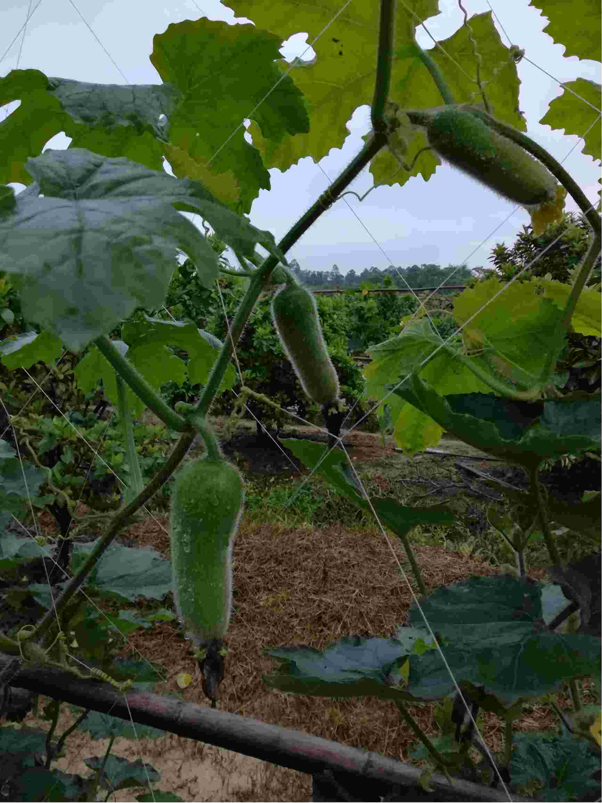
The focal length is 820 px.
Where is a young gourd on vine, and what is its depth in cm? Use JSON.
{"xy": [206, 554], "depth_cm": 51.6}
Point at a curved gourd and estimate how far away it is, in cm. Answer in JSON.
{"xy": [490, 157], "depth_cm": 48.8}
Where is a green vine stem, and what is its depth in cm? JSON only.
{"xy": [212, 380], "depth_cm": 50.5}
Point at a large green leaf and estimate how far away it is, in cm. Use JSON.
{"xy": [227, 95], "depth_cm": 62.3}
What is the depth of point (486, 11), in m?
0.632
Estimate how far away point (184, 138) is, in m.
0.664
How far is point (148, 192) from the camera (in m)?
0.446
